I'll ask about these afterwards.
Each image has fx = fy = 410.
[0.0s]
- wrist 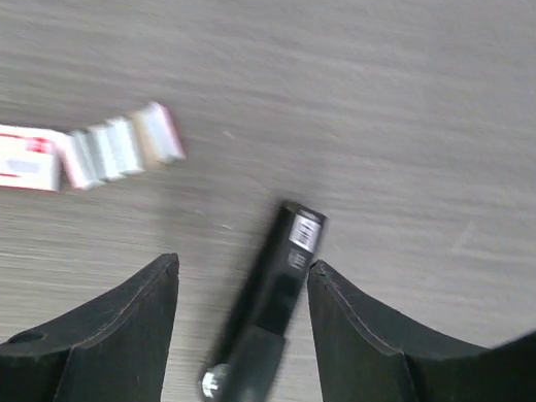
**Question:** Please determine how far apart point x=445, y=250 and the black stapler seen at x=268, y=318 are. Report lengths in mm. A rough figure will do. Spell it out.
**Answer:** One hundred fifty-eight millimetres.

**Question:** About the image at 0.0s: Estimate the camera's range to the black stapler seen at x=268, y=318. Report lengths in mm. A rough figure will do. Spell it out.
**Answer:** Two hundred thirty-two millimetres.

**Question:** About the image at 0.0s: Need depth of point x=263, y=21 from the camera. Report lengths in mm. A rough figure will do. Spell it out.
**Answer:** Two hundred ninety-six millimetres.

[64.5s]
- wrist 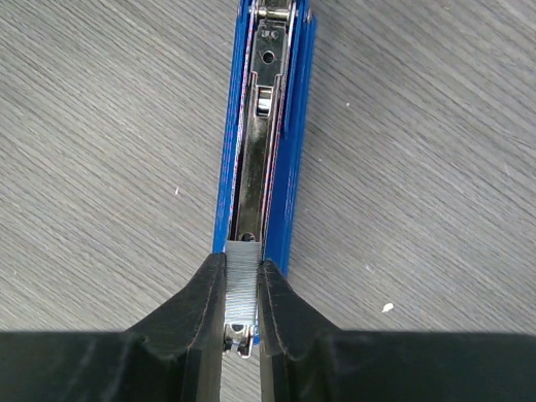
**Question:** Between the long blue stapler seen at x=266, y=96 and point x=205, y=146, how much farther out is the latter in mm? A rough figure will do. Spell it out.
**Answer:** Thirty-three millimetres.

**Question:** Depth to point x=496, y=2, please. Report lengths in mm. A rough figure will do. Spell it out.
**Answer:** One hundred sixty-one millimetres.

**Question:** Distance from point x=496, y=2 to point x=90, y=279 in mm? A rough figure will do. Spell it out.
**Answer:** Two hundred eighteen millimetres.

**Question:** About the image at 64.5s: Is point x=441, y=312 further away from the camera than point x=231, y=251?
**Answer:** Yes.

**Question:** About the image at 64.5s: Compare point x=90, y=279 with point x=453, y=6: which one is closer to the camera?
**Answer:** Point x=453, y=6.

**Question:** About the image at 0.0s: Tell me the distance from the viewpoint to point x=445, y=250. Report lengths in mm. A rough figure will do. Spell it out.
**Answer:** Three hundred ten millimetres.

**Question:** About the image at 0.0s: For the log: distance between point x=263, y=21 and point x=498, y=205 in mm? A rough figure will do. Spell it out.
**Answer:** Two hundred twenty-six millimetres.

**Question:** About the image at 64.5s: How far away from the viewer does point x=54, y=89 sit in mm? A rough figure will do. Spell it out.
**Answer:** One hundred eighty-two millimetres.

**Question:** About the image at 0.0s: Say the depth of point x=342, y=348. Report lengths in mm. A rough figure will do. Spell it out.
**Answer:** Ninety-six millimetres.

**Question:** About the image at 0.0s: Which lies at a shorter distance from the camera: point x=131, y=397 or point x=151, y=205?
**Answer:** Point x=131, y=397.

